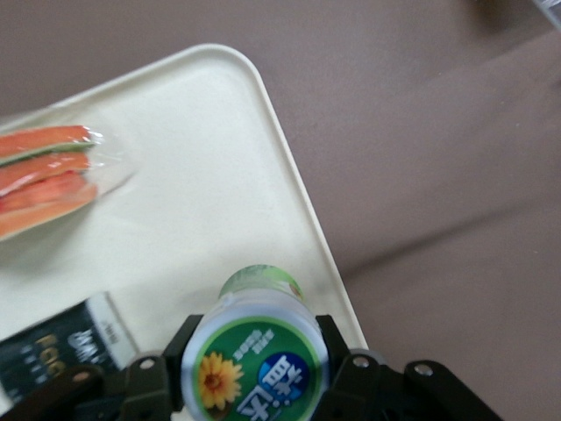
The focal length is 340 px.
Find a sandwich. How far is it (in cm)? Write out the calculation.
Position in the image: (44, 175)
Opposite edges: (45, 127), (48, 220)
Size in pixels = √((48 - 45)² + (220 - 127)²) = 93 px
Real size ≈ 5.5 cm
Depth = focal length · real size / size in pixels = 340 · 5.5 / 93 = 20.1 cm
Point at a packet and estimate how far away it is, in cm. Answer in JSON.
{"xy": [60, 346], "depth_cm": 20.8}
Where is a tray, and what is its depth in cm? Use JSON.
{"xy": [202, 175], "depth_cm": 23.0}
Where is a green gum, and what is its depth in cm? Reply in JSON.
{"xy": [256, 352], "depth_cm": 11.8}
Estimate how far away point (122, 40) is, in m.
0.226
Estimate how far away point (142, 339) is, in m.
0.235
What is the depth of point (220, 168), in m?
0.229
